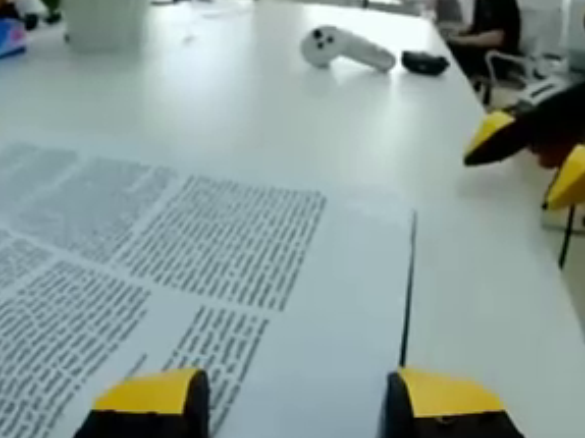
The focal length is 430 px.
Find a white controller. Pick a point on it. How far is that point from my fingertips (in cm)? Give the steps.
Where the fingertips would meet: pixel (281, 361), depth ≈ 12.4 cm
White controller: pixel (323, 43), depth ≈ 56.3 cm
Ahead = object depth - fingertip depth = 56.3 - 12.4 = 43.9 cm
Right of the fingertips ≈ 4.7 cm
Down from the fingertips ≈ -25.7 cm
Distance = √(ahead² + right² + down²) = √(43.9² + 4.7² + (-25.7)²) = 51.1 cm
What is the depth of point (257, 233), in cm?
19.5
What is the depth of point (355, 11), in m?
1.517
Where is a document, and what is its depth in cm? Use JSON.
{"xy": [51, 267], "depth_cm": 15.9}
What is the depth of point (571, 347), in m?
0.153
